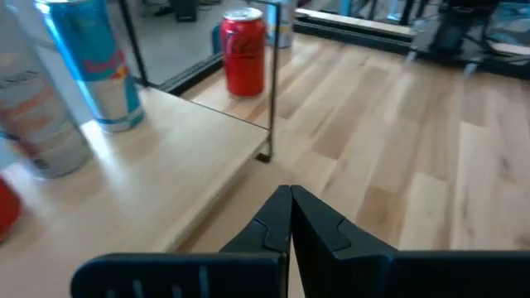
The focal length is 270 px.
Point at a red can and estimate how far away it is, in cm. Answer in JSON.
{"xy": [242, 26], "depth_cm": 36.7}
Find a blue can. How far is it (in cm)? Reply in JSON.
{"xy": [76, 17], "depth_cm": 22.4}
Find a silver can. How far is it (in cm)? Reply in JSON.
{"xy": [39, 129], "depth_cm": 21.9}
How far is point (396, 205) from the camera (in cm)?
28.8
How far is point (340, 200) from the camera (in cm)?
29.3
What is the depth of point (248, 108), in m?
0.421
